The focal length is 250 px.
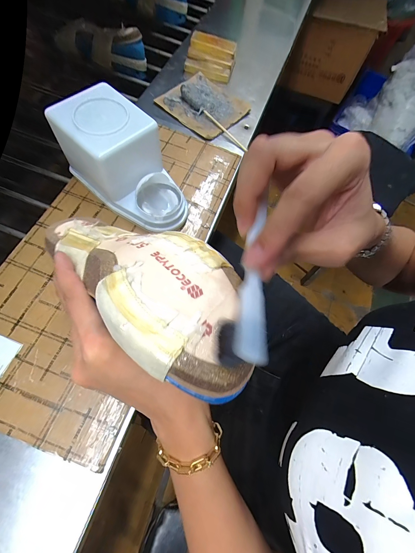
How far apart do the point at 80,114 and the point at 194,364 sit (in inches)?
13.33

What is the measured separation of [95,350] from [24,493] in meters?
0.231

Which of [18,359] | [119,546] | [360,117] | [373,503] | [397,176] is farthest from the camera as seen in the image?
[360,117]

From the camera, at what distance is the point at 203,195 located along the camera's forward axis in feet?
1.326

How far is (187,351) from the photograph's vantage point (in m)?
0.118

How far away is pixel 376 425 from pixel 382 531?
5.1cm

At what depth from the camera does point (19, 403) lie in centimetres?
26.9

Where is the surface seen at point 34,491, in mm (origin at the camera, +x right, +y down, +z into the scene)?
(-175, 217, 248)

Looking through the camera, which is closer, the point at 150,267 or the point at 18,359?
the point at 150,267

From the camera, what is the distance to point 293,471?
17.0 cm

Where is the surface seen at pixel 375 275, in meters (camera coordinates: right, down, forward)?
(0.222, -0.001, 0.325)

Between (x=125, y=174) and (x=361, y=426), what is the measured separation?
1.168ft

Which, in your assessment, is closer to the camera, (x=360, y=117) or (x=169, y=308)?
(x=169, y=308)

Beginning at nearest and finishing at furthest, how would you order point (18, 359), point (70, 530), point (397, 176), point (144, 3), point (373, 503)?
point (373, 503) < point (70, 530) < point (18, 359) < point (144, 3) < point (397, 176)

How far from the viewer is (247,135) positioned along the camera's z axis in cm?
47.6

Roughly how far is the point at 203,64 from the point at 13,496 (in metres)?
0.762

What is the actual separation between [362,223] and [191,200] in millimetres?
285

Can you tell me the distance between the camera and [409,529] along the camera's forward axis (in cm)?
11.4

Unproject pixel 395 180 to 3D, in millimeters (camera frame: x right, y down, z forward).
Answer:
(569, -290, 744)

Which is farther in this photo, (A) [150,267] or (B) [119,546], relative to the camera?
(B) [119,546]

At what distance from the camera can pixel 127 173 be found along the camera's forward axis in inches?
13.03

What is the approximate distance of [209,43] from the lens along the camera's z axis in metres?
0.526

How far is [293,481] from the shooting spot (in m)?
0.167
